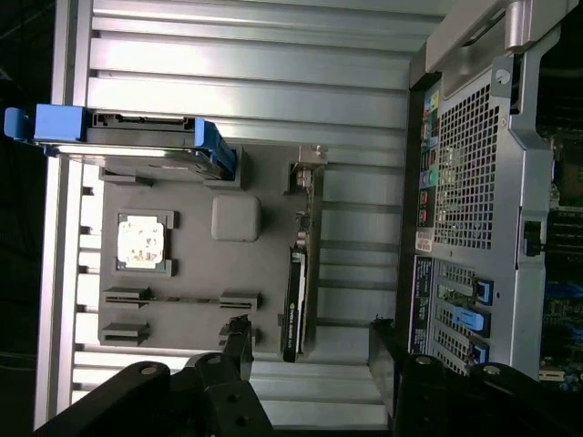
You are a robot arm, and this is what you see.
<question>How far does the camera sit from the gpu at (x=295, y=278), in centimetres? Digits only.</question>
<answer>28.5</answer>
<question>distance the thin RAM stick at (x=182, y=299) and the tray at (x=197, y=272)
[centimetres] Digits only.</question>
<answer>2.9</answer>
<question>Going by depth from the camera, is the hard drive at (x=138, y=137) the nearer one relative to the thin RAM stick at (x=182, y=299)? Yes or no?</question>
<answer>Yes.</answer>
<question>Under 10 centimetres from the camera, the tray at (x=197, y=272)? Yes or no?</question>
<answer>No.</answer>
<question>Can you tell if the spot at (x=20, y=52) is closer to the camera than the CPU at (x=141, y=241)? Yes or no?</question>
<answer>No.</answer>
